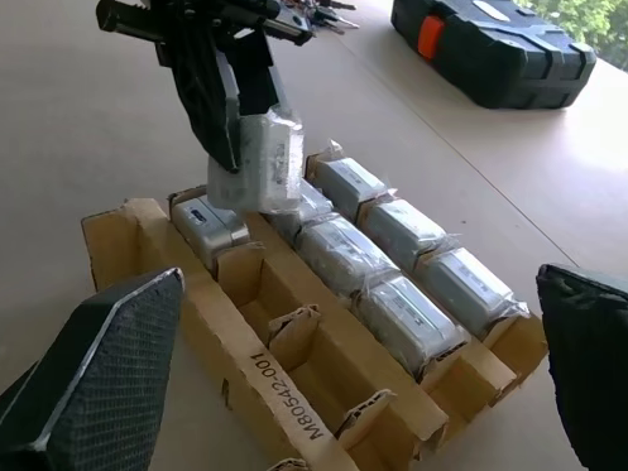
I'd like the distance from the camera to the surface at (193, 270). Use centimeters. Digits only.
23.1
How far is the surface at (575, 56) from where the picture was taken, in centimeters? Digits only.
51.4
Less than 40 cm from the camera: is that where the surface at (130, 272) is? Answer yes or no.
yes
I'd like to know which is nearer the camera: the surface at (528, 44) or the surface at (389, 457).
surface at (389, 457)
